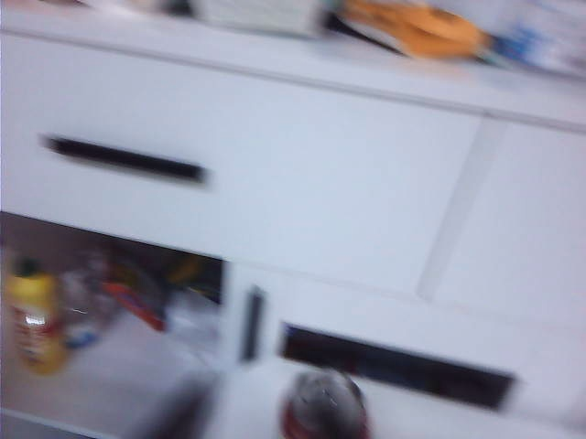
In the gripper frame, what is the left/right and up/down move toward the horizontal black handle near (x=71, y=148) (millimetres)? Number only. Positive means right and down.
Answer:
[-202, 63]
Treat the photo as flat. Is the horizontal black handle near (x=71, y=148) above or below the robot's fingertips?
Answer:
above
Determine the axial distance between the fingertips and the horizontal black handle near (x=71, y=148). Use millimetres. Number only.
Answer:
290
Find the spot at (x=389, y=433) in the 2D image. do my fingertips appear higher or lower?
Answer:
higher
